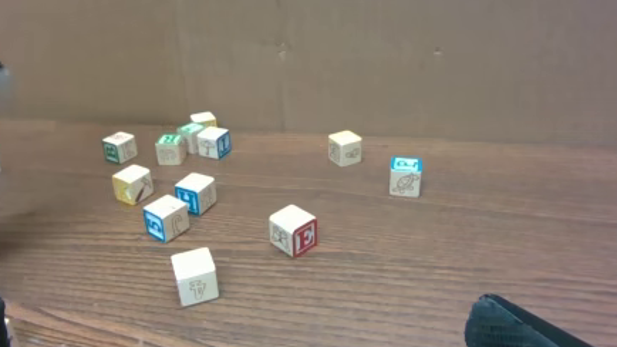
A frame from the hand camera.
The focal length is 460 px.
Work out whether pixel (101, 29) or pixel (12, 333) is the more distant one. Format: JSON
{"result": "pixel (101, 29)"}

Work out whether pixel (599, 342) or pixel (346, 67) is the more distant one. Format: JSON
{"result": "pixel (346, 67)"}

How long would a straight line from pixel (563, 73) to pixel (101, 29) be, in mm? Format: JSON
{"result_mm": 612}

